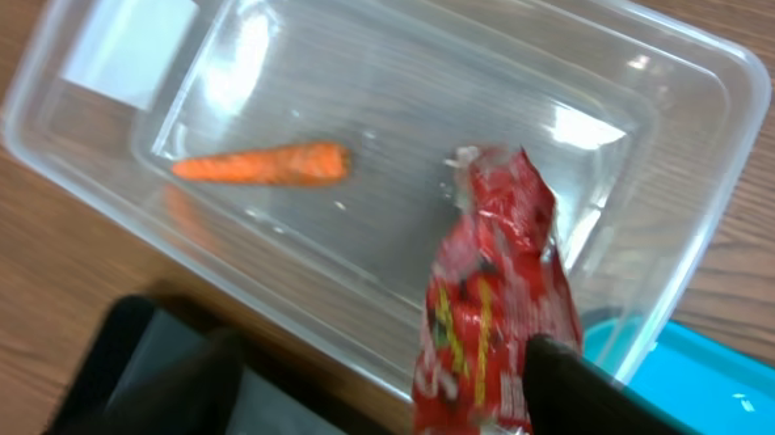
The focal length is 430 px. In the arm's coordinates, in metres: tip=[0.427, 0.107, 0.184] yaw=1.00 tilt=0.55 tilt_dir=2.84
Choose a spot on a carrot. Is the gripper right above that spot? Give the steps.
Carrot: at (311, 164)
Going straight down, the gripper lands at: (427, 272)
Error right in the image ≈ -0.071 m
Error up in the image ≈ 0.068 m
Image right, in the arm's axes = (cos(yaw), sin(yaw)) = (cos(1.00), sin(1.00)) = (0.540, 0.841)
Image up, in the arm's axes = (-sin(yaw), cos(yaw)) = (-0.841, 0.540)
Move = error right × image right + error up × image up = -0.071 × (0.540, 0.841) + 0.068 × (-0.841, 0.540) = (-0.096, -0.023) m
Goal = tip + move = (0.427, 0.107) + (-0.096, -0.023) = (0.331, 0.084) m
Distance to move = √((-0.096)² + (-0.023)²) = 0.099 m
Lined up (within 0.02 m)? 0.099 ≥ 0.02, so no
